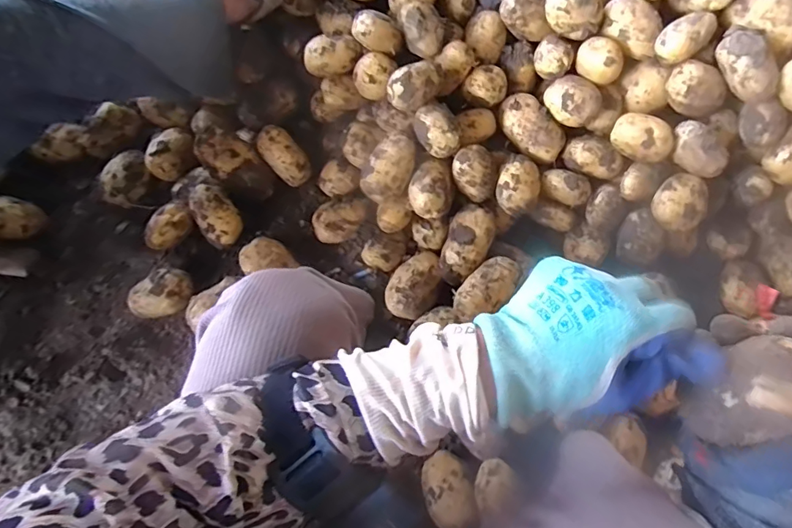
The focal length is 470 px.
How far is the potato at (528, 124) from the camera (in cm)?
78.7
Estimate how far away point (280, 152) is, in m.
0.804
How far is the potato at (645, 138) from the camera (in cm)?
72.5
